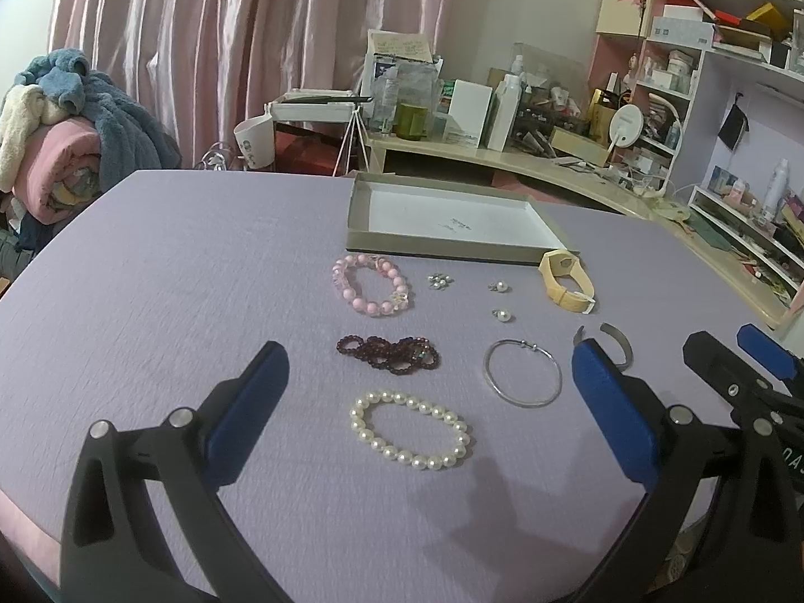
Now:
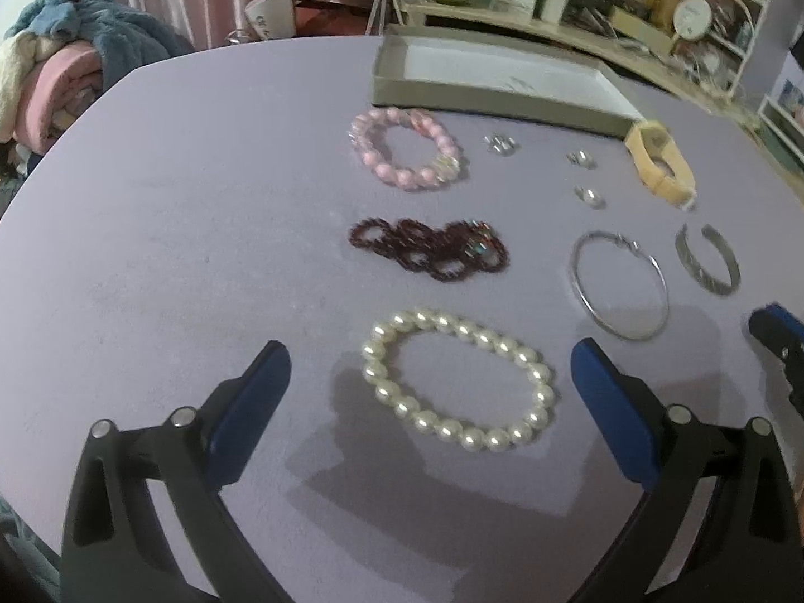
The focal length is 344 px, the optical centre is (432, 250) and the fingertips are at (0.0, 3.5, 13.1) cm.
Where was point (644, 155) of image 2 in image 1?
[551, 277]
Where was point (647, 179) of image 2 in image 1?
[553, 295]
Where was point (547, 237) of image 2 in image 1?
[467, 345]
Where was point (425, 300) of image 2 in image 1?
[386, 385]
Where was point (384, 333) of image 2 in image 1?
[362, 403]
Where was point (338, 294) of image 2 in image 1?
[332, 381]
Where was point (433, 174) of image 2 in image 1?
[391, 306]
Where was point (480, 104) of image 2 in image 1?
[425, 249]
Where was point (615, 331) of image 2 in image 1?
[514, 401]
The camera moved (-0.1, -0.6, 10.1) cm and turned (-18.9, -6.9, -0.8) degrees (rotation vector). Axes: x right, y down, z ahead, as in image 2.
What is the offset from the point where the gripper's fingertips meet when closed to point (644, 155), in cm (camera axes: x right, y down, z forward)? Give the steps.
Match in image 1: (551, 277)
Lens distortion: too large to triangulate
Depth ≈ 23.8 cm
Right of the camera ≈ 17.7 cm
Down from the camera ≈ -7.9 cm
From the fingertips = (right, down, depth) − fingertips = (17.7, -7.9, 23.8) − (0.0, 3.5, 13.1) = (17.7, -11.4, 10.7) cm
Is that point where the fingertips would close? no
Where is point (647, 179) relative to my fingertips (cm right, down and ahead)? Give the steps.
Match in image 1: (553, 295)
Lens distortion: too large to triangulate
Depth ≈ 23.7 cm
Right of the camera ≈ 17.6 cm
Down from the camera ≈ -5.8 cm
From the fingertips = (right, down, depth) − fingertips = (17.6, -5.8, 23.7) − (0.0, 3.5, 13.1) = (17.6, -9.3, 10.6) cm
Is that point where the fingertips would close? no
